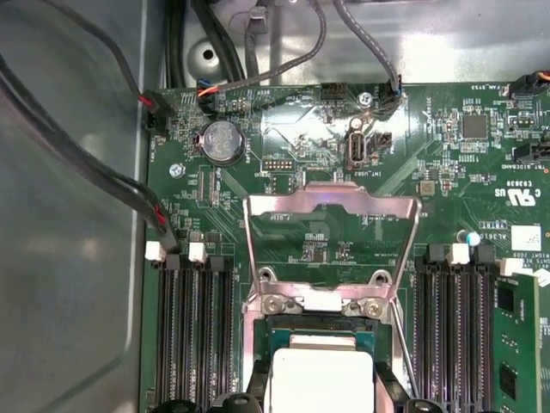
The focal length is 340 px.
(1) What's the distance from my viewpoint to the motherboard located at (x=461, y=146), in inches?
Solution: 6.4 inches
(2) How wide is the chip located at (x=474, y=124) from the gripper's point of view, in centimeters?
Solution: 1.1 centimeters
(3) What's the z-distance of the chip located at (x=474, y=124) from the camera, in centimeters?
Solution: 16.3 centimeters
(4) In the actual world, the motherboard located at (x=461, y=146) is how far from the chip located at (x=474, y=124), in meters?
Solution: 0.013 meters
